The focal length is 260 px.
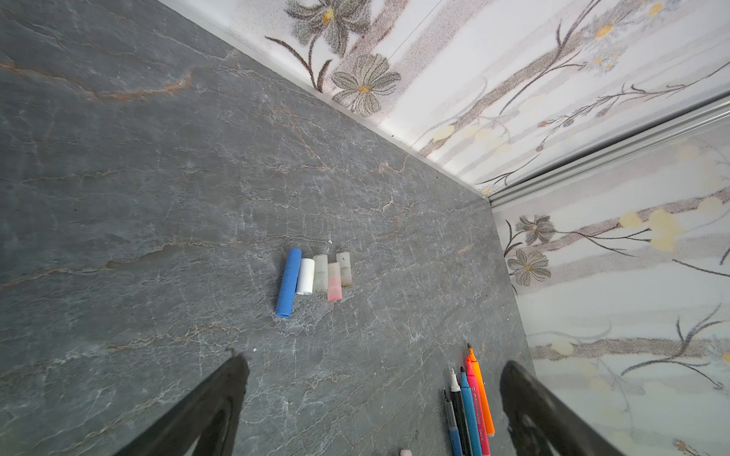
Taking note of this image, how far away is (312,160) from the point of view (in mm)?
313

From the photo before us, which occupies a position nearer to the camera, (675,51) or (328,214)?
(328,214)

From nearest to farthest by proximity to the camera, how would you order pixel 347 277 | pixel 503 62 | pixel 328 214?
pixel 347 277 → pixel 328 214 → pixel 503 62

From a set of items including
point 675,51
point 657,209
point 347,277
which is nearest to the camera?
point 347,277

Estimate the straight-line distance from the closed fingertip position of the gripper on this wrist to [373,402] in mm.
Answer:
217

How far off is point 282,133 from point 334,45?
0.146 metres

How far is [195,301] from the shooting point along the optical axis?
0.620 ft

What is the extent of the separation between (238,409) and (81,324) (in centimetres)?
13.4

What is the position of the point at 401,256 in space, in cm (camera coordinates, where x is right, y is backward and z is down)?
(4.2, -37.9, 4.4)

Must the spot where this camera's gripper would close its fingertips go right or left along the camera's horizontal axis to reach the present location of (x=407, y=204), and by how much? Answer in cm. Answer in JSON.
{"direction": "right", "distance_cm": 5.9}

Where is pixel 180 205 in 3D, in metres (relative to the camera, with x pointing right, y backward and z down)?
(-0.152, -0.200, -0.015)

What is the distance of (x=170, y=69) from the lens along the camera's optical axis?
22.6 centimetres

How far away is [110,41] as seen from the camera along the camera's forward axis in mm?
201

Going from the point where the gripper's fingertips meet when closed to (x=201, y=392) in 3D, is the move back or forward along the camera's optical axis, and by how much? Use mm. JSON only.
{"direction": "back", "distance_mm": 21}

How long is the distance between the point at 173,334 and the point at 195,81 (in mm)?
209

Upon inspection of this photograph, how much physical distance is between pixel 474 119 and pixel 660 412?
0.691 m

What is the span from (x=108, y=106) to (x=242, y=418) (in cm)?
23.6

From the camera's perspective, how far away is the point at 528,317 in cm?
72.2

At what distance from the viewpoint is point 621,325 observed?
59.1 cm

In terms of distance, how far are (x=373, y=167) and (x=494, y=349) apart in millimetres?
404

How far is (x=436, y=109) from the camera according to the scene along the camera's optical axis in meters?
0.471

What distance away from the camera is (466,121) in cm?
51.2

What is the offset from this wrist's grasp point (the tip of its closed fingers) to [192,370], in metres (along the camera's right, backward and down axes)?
(-0.125, -0.082, 0.043)

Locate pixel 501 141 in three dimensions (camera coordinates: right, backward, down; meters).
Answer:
(0.295, -0.588, -0.180)

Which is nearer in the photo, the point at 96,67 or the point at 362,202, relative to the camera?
the point at 96,67

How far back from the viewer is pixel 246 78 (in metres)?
0.282
